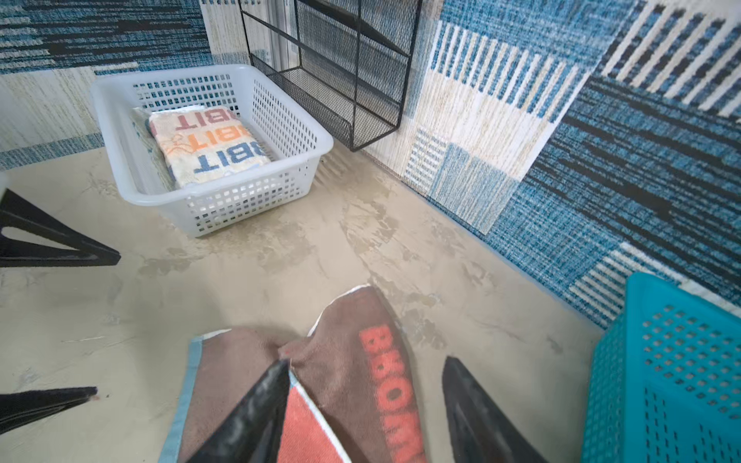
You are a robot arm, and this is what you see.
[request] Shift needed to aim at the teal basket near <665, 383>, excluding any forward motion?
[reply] Go 36.4 centimeters to the right and 21.1 centimeters down.
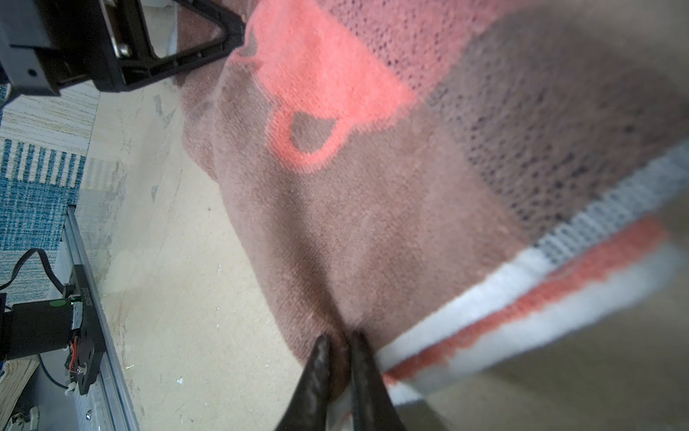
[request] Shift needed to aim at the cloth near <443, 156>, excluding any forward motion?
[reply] Go 3.1 centimeters to the right and 6.9 centimeters up.
